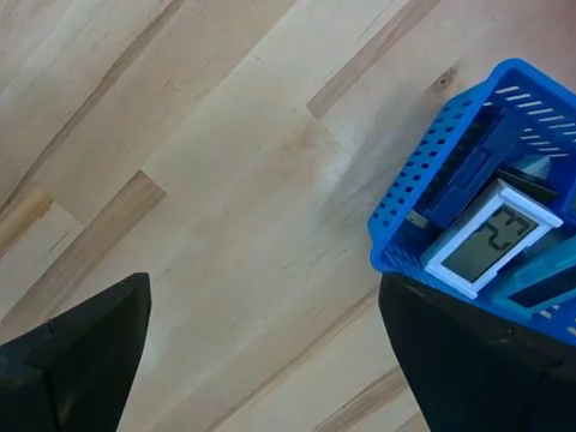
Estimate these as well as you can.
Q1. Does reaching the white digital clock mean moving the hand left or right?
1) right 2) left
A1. 1) right

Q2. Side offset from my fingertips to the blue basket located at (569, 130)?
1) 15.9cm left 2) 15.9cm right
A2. 2) 15.9cm right

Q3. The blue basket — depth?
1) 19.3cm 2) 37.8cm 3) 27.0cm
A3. 1) 19.3cm

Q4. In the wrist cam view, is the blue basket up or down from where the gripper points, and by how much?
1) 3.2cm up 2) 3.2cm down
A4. 1) 3.2cm up

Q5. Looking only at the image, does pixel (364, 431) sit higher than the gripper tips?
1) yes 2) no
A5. 2) no

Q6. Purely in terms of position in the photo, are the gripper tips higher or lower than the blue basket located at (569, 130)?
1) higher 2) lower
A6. 2) lower

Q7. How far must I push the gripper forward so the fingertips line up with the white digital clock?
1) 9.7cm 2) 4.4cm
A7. 1) 9.7cm

